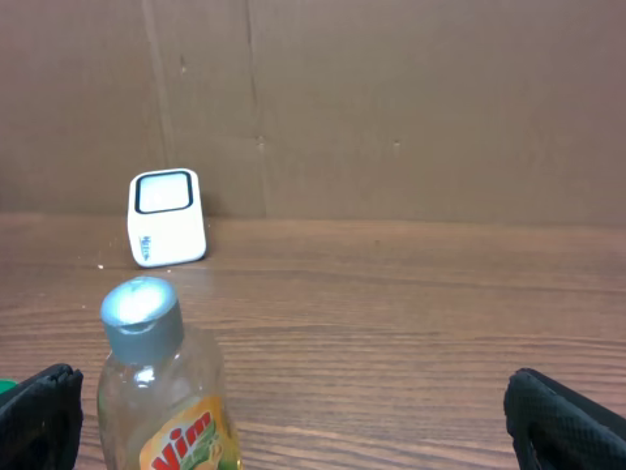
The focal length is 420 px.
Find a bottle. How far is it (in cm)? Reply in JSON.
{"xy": [167, 431], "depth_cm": 18.2}
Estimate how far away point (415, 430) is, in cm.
29.9
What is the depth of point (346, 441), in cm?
29.3
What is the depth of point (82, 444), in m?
0.30
